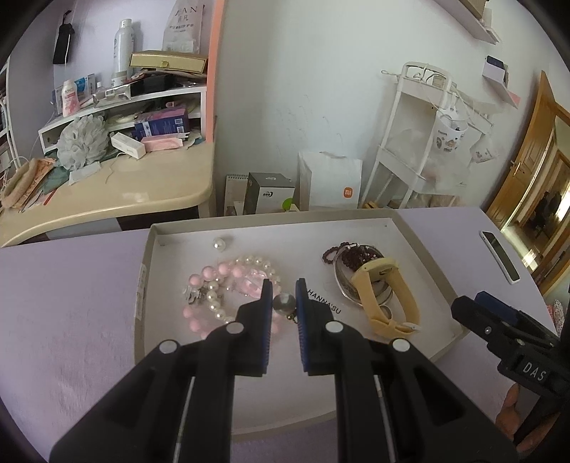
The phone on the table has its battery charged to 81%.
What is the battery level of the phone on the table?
81%
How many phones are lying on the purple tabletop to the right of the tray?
There is one phone lying on the tabletop there.
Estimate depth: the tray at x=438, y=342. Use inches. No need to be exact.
6 inches.
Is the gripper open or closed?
Open, at least partly
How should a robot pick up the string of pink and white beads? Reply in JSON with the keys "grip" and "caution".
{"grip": "Pinch a section of the beads gently and lift slowly straight up", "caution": "Avoid pulling hard or snagging it, as the string could break"}
